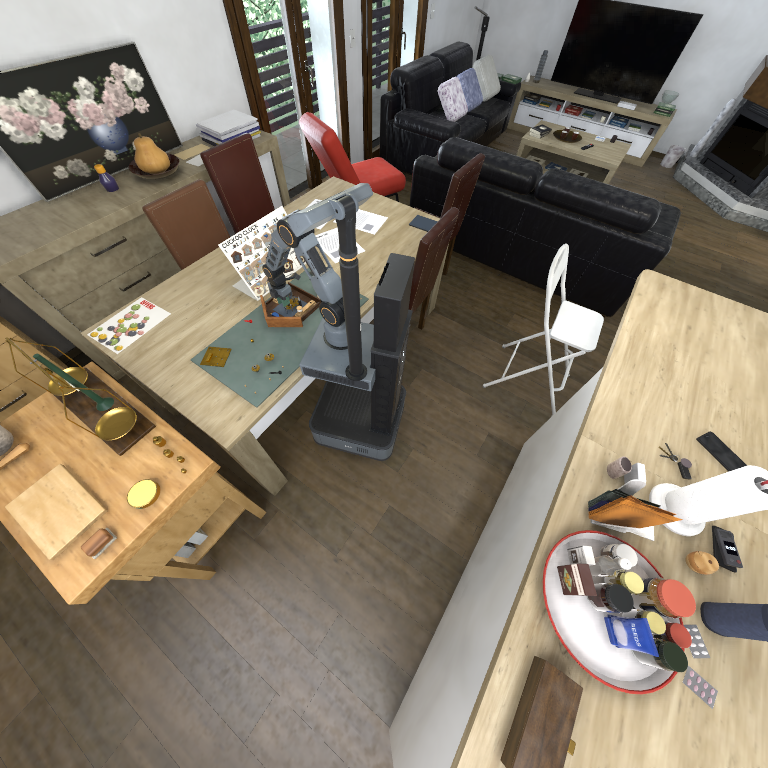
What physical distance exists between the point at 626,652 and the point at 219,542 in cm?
178.0

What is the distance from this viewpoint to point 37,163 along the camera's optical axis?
1.735 meters

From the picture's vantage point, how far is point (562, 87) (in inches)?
171.88

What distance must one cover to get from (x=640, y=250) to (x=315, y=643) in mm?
3060

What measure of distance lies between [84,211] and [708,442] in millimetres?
3101

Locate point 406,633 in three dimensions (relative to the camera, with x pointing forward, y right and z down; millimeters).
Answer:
(1571, 109, 1207)

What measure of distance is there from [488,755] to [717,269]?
435.4 centimetres

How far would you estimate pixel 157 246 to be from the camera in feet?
6.840

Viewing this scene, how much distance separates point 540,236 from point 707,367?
1596mm

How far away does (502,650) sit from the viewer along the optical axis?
0.833 metres

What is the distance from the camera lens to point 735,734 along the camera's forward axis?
0.764 metres

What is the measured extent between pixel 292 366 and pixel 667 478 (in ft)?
4.823

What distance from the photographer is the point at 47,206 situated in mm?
1803

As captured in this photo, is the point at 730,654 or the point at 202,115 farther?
the point at 202,115

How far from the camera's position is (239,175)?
215.9 cm

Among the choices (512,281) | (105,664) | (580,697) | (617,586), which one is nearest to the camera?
(580,697)

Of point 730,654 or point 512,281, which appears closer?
point 730,654

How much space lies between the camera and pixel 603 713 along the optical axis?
2.545 feet

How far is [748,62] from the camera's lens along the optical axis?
356.3cm

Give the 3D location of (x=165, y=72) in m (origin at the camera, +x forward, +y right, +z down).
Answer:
(2.023, -1.361, -1.941)

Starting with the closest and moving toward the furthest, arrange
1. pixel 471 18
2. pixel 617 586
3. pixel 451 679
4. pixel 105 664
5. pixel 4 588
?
pixel 617 586
pixel 451 679
pixel 105 664
pixel 4 588
pixel 471 18

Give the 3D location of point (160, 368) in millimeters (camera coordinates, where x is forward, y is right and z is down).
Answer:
(1448, -997, -69)

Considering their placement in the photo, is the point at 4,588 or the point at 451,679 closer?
the point at 451,679
